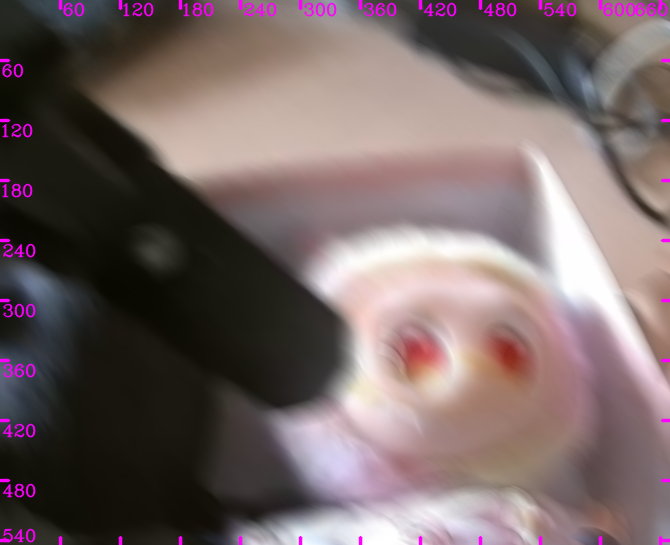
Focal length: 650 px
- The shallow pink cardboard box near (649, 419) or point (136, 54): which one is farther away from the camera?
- It's point (136, 54).
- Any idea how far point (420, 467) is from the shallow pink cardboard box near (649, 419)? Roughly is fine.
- approx 7 cm
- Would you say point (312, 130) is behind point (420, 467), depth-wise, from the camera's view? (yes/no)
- yes
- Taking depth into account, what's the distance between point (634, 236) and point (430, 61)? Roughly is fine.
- Around 16 cm.
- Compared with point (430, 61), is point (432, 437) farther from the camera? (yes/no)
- no
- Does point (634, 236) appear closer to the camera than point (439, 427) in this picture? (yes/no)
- no
